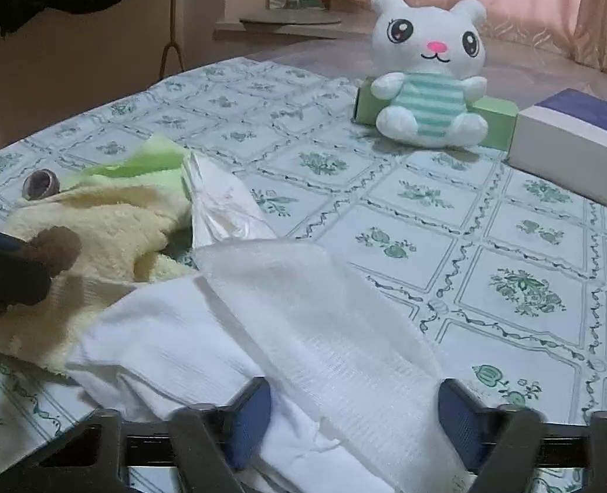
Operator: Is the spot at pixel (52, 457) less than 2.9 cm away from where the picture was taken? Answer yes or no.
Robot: No.
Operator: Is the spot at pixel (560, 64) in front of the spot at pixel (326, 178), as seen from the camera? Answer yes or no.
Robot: No.
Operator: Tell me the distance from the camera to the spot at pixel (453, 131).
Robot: The distance from the camera to the spot at pixel (453, 131) is 41.6 cm.
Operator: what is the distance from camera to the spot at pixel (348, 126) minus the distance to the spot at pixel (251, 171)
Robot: From the camera, the spot at pixel (348, 126) is more distant than the spot at pixel (251, 171) by 10.6 cm.
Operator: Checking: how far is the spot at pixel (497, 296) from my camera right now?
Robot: From the lens, the spot at pixel (497, 296) is about 24.8 cm away.
